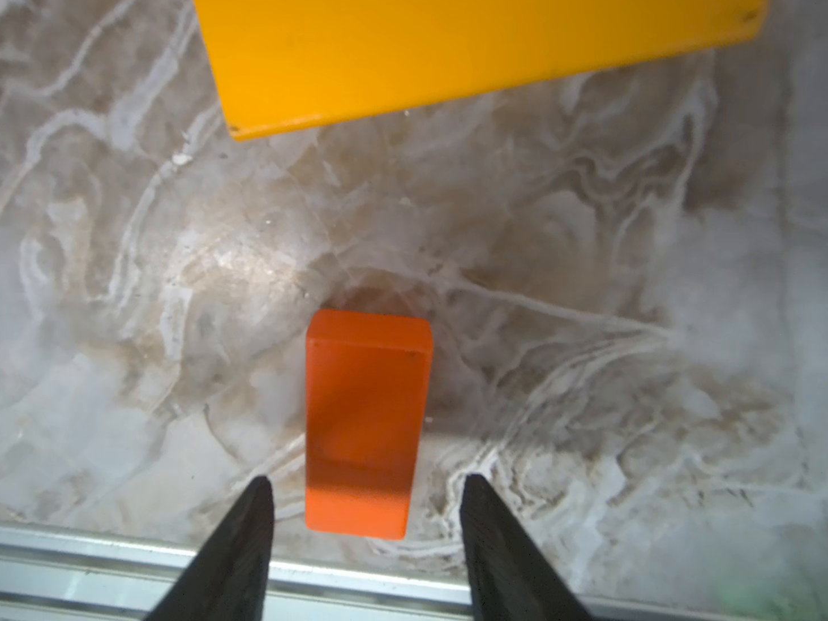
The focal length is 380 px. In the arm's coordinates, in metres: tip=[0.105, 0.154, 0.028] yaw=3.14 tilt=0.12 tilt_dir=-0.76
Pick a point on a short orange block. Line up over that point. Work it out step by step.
Short orange block: at (366, 418)
Where the gripper would land: (373, 478)
Gap right in the image ~ -0.002 m
Gap up in the image ~ 0.019 m
Image right, in the arm's axes = (cos(yaw), sin(yaw)) = (cos(3.14), sin(3.14)) = (-1.000, 0.002)
Image up, in the arm's axes = (-sin(yaw), cos(yaw)) = (-0.002, -1.000)
Move = gap right * image right + gap up * image up = -0.002 * (-1.000, 0.002) + 0.019 * (-0.002, -1.000) = (0.002, -0.019) m
Goal = tip + move = (0.105, 0.154) + (0.002, -0.019) = (0.107, 0.135) m
Distance to move = sqrt(0.002**2 + (-0.019)**2) = 0.019 m
Lined up to begin with (within 0.02 m)? 0.019 < 0.02, so yes
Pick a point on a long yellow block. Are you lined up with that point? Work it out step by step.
Long yellow block: at (468, 30)
Where the gripper would land: (373, 478)
Gap right in the image ~ 0.015 m
Gap up in the image ~ 0.095 m
Image right, in the arm's axes = (cos(yaw), sin(yaw)) = (cos(3.14), sin(3.14)) = (-1.000, 0.002)
Image up, in the arm's axes = (-sin(yaw), cos(yaw)) = (-0.002, -1.000)
Move = gap right * image right + gap up * image up = 0.015 * (-1.000, 0.002) + 0.095 * (-0.002, -1.000) = (-0.015, -0.095) m
Goal = tip + move = (0.105, 0.154) + (-0.015, -0.095) = (0.090, 0.059) m
Distance to move = sqrt((-0.015)**2 + (-0.095)**2) = 0.096 m
Lined up (within 0.02 m)? 0.096 >= 0.02, so no
